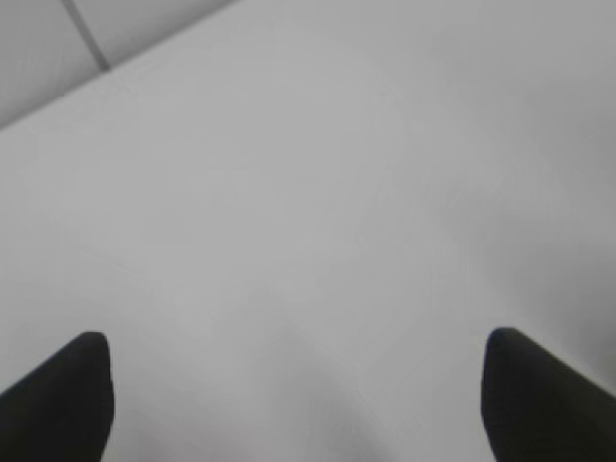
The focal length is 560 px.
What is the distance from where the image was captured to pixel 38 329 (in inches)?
10.73

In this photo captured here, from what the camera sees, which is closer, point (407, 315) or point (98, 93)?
point (407, 315)

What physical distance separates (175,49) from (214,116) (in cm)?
8.2

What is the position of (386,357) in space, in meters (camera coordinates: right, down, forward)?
(0.032, 0.052, 0.237)

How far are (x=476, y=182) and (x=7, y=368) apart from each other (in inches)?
9.49

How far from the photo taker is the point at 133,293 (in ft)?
0.91

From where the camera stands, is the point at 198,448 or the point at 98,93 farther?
the point at 98,93

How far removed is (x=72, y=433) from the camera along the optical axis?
0.10 metres

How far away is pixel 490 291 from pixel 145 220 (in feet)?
0.58

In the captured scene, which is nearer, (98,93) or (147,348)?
(147,348)

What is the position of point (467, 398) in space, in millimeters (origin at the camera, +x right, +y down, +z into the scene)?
(61, 64, 224)

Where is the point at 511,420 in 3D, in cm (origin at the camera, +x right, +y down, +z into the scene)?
(3.7, 3.5, 10.8)

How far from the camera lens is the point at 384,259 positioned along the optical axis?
0.26 metres

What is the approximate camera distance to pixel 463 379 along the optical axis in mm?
228

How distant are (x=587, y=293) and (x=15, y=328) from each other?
0.859 ft

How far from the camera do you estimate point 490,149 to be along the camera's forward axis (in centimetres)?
29.4

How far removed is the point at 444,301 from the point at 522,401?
14.5cm

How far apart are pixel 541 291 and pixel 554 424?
16.4 centimetres

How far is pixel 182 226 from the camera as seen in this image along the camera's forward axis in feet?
0.97

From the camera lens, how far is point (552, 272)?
0.823 ft

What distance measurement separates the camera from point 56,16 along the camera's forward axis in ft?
1.22
